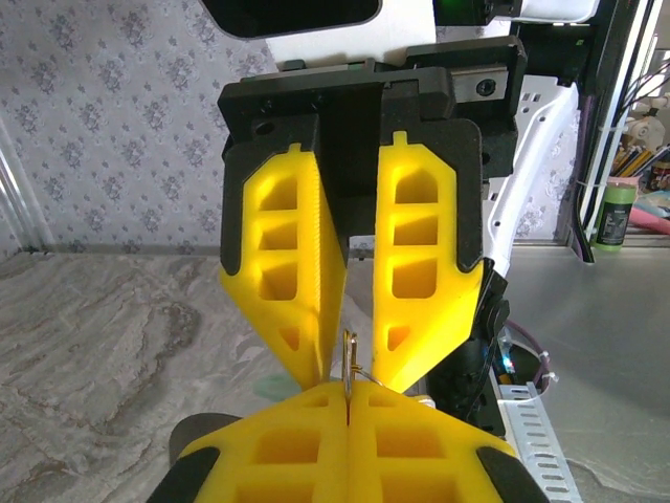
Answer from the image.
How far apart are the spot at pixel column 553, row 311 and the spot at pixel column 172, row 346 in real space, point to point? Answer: 0.512 meters
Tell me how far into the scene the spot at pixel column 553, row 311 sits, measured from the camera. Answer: 0.562 meters
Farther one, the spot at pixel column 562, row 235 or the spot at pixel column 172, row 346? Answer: The spot at pixel column 562, row 235
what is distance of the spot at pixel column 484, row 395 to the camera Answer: 0.432 meters
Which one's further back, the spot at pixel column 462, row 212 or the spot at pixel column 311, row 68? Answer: The spot at pixel column 311, row 68
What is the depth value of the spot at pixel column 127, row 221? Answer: 0.797 meters
